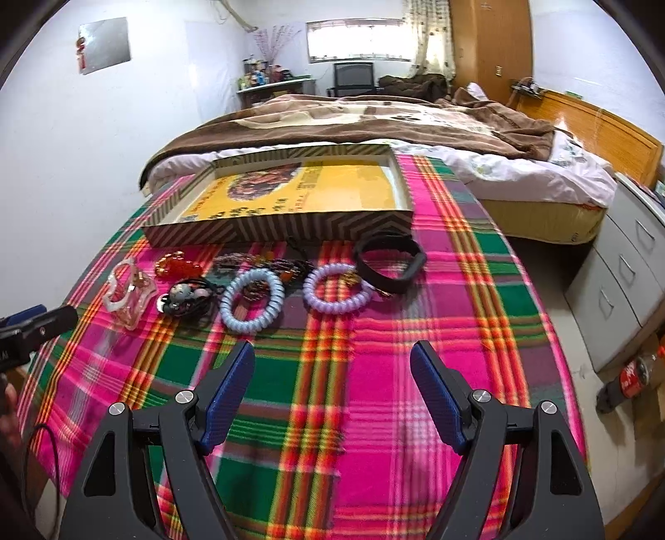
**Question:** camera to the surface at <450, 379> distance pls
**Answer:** 0.080m.

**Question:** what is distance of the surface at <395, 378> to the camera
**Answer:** It's 0.148m away.

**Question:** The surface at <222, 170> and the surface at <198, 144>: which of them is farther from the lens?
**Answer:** The surface at <198, 144> is farther.

